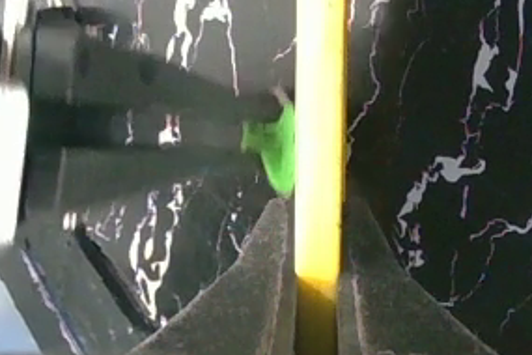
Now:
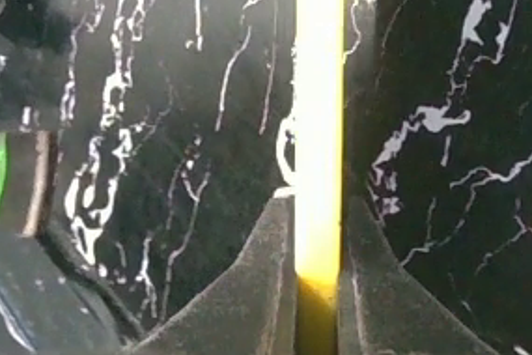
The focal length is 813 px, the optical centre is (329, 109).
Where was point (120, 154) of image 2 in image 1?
[173, 207]
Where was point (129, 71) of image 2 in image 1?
[178, 126]
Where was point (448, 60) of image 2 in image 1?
[461, 108]
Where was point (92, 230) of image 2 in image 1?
[153, 282]
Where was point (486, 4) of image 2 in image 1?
[493, 50]
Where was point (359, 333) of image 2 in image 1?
on the gripper
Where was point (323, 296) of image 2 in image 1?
moved
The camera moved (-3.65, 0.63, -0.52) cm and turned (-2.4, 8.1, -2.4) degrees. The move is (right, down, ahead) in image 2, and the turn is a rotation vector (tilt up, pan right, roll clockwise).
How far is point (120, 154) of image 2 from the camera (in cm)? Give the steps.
In image 1: (173, 207)
Lens distortion: small
Without the rotation = (173, 207) rotated by (2.4, -8.1, 2.4) degrees = (47, 166)
Parallax in x = 47 - 120 = -73 px
Pixels from centre = 47 - 329 = -282 px
Depth = (focal length × move right - pixels from centre × move ahead) / parallax = (813 × (-3.65) - (-282) × (-0.52)) / (-73) = (-2967.45 - 146.64) / (-73) = -3114.09 / (-73) = 42.7 cm
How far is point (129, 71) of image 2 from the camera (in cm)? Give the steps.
In image 1: (178, 126)
Lens distortion: small
Without the rotation = (178, 126) rotated by (2.4, -8.1, 2.4) degrees = (55, 83)
Parallax in x = 55 - 129 = -74 px
Pixels from centre = 55 - 329 = -274 px
Depth = (focal length × move right - pixels from centre × move ahead) / parallax = (813 × (-3.65) - (-274) × (-0.52)) / (-74) = (-2967.45 - 142.48) / (-74) = -3109.93 / (-74) = 42.0 cm
